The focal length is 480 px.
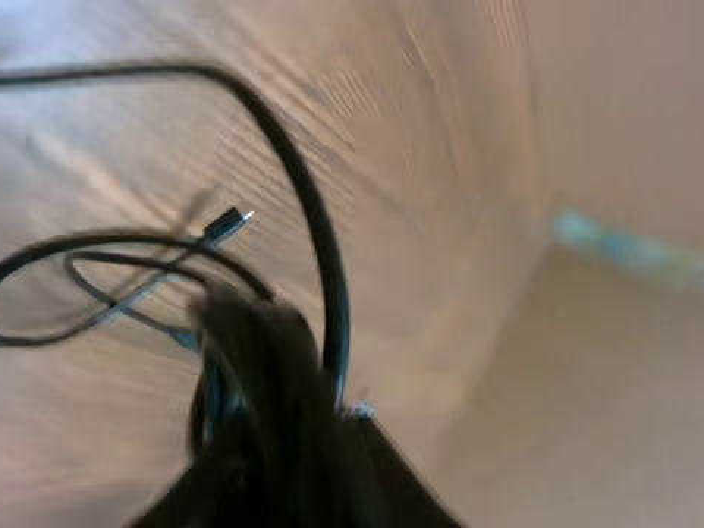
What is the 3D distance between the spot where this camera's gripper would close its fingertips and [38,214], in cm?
18.5

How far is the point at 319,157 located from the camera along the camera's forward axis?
349mm

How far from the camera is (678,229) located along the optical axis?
0.792 meters

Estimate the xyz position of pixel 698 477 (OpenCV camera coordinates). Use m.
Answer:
(0.531, 0.329, 0.778)

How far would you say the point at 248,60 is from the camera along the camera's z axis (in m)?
0.269

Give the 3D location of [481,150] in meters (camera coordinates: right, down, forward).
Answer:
(0.150, -0.133, 0.571)

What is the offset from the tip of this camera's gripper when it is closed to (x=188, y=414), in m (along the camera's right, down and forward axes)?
(-0.110, 0.075, 0.242)

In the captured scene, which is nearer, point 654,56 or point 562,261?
point 654,56

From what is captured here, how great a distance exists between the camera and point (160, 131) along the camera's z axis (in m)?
0.242

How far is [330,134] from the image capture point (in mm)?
350

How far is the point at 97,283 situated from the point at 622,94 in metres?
0.588

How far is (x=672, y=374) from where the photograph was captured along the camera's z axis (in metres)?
0.836

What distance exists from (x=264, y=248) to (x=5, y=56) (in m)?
0.192

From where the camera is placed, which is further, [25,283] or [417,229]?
[417,229]

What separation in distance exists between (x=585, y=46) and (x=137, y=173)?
1.642 ft

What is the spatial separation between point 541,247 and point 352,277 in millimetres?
625

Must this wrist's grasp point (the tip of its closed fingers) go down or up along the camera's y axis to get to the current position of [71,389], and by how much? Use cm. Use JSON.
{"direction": "down", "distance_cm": 3.6}

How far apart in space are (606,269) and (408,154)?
66.0 centimetres

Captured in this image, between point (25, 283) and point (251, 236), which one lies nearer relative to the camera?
point (25, 283)

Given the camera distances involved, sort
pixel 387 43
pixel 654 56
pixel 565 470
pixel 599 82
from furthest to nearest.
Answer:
pixel 565 470 > pixel 599 82 > pixel 654 56 > pixel 387 43

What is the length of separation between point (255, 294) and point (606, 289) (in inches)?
31.14

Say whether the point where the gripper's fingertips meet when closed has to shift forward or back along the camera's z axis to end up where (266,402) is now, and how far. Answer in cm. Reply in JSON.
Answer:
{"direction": "back", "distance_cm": 1.8}

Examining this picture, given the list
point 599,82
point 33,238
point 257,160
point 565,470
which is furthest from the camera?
point 565,470

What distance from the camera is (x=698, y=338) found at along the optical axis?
0.840 meters

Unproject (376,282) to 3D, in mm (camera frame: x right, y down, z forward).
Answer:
(23, 18, 486)

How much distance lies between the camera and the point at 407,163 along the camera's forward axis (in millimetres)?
450

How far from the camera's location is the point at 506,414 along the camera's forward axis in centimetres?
91.5
